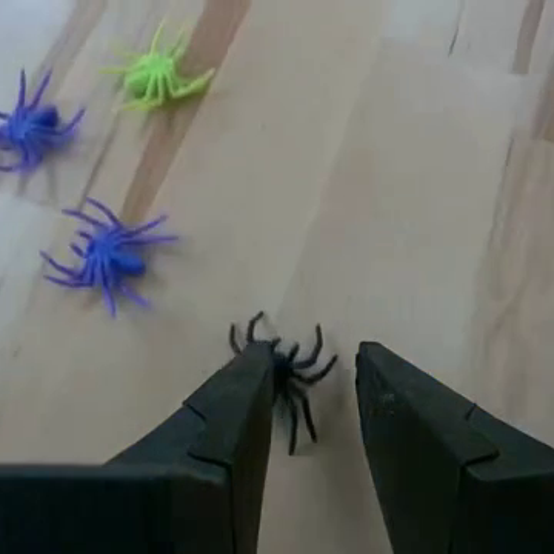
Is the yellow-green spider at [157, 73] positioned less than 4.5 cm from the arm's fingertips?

No.

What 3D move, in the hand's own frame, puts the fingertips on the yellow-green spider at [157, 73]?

Left by 4.6 cm, then up by 6.3 cm, then forward by 6.9 cm.

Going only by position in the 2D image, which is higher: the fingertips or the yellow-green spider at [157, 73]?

The yellow-green spider at [157, 73].

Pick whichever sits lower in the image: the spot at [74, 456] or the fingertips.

The spot at [74, 456].

